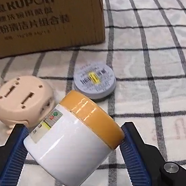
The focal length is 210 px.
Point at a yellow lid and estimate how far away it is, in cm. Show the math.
Location: (92, 117)
Opposite edges: (67, 94), (121, 141)
Apparent size = √((121 − 67)² + (141 − 94)²) = 72 px
True size ≈ 3.5 cm
Depth = focal length × true size ÷ apparent size = 210 × 3.5 ÷ 72 = 10.2 cm
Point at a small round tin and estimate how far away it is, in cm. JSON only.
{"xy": [95, 81], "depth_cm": 24.2}
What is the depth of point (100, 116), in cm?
9.4
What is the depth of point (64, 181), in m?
0.086
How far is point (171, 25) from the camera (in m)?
0.326
